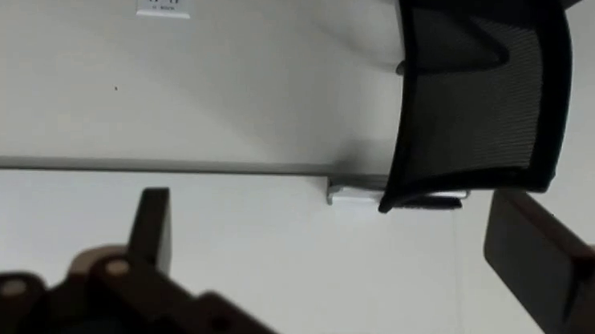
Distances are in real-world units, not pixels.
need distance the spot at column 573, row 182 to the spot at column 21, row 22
128 cm
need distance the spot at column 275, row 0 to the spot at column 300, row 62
15 cm
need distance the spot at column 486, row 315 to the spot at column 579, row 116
52 cm
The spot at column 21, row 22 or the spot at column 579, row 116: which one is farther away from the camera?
The spot at column 579, row 116
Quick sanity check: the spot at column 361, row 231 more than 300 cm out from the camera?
No
